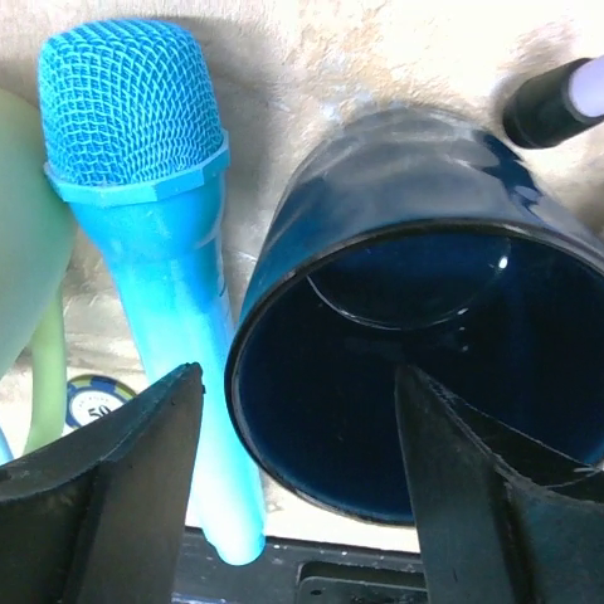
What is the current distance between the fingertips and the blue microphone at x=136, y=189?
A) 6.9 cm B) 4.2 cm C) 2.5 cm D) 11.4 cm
A)
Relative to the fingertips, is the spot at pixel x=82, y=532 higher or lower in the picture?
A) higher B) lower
B)
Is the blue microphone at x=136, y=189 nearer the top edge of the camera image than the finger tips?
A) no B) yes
B)
